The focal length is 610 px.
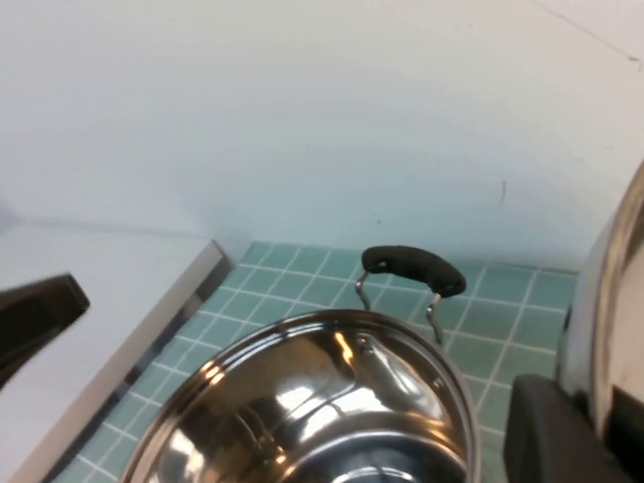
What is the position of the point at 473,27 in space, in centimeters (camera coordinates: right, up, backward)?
(10.8, 16.0, -43.4)

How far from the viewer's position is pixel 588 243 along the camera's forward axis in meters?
0.54

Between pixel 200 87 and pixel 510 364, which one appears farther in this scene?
pixel 200 87

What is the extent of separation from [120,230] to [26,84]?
0.914 ft

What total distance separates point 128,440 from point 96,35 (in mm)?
436

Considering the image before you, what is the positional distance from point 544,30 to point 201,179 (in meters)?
0.48

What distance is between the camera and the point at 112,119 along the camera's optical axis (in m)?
0.78

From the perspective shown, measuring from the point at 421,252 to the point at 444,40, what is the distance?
0.540ft

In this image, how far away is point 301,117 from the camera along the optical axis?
0.60 metres

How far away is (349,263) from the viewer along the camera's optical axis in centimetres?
69.9

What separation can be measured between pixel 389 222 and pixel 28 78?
0.52 metres

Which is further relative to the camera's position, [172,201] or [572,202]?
[172,201]

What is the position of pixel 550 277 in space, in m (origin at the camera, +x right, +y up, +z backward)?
(0.210, -0.021, -0.558)

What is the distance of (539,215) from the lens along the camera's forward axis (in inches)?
21.44

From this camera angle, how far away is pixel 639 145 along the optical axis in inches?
17.28

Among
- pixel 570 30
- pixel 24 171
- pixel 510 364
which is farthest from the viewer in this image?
pixel 24 171

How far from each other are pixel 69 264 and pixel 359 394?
73.0 centimetres

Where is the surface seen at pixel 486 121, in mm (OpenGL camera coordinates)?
(134, 108, -495)

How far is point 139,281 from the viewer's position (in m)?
0.89

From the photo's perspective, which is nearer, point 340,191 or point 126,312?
point 340,191

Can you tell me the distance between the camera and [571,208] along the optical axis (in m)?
0.52

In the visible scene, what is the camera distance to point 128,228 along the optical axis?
99.1cm

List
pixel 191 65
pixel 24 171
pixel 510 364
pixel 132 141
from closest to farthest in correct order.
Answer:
1. pixel 510 364
2. pixel 191 65
3. pixel 132 141
4. pixel 24 171
